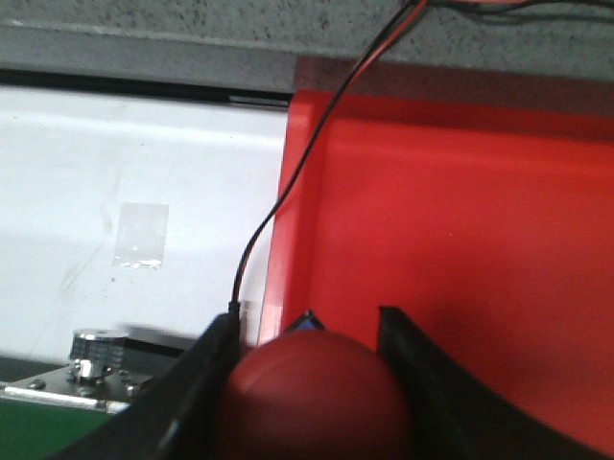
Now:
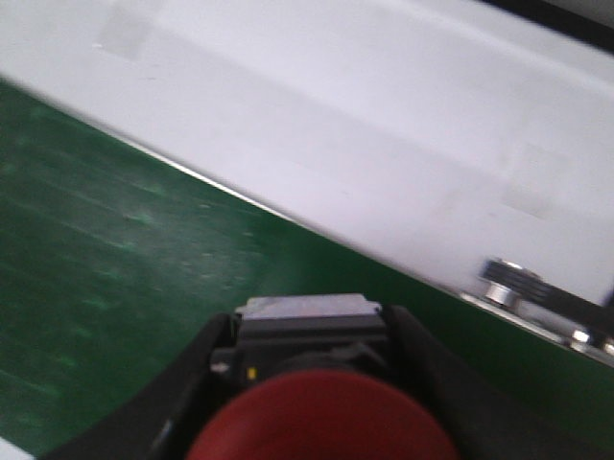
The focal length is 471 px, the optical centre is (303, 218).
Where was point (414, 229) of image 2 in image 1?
[45, 319]
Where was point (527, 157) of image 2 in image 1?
[128, 216]
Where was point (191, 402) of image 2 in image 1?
on the gripper
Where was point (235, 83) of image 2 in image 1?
out of view
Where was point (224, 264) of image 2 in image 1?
out of view
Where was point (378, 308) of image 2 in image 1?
on the gripper
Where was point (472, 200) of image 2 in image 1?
[90, 273]
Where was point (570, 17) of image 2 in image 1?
[130, 78]
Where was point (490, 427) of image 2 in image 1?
on the gripper
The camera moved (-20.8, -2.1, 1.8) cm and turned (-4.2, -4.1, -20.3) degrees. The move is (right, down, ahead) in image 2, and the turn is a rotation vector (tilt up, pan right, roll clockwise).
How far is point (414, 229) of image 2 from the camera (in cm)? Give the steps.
In image 1: (45, 319)
Lens distortion: small
With the camera's turn undone = (45, 319) rotated by (4.2, 4.1, 20.3) degrees = (76, 196)
Disparity in x = 76 - 414 = -338 px
Pixels from centre = 76 - 303 = -227 px
Depth = (focal length * move right - pixels from centre * move ahead) / disparity = (471 * (-20.8) - (-227) * 1.8) / (-338) = (-9796.8 - (-408.6)) / (-338) = -9388.2 / (-338) = 27.8 cm
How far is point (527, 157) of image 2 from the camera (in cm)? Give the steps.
In image 1: (128, 216)
Lens distortion: small
With the camera's turn undone = (128, 216) rotated by (4.2, 4.1, 20.3) degrees = (181, 129)
Disparity in x = 181 - 527 = -346 px
Pixels from centre = 181 - 303 = -122 px
Depth = (focal length * move right - pixels from centre * move ahead) / disparity = (471 * (-20.8) - (-122) * 1.8) / (-346) = (-9796.8 - (-219.6)) / (-346) = -9577.2 / (-346) = 27.7 cm
